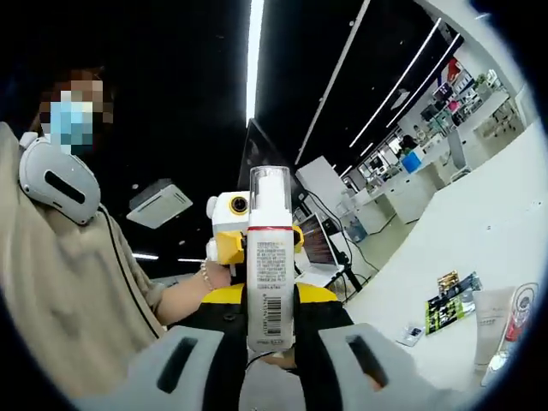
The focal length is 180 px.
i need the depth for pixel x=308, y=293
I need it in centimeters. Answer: 9.2 centimeters
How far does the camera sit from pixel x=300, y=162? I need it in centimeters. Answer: 474.9 centimeters
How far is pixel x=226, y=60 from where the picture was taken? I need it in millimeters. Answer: 1362 millimeters
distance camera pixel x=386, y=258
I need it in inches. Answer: 78.2 inches
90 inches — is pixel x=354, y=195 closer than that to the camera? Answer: no
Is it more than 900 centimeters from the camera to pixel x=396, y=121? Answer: no
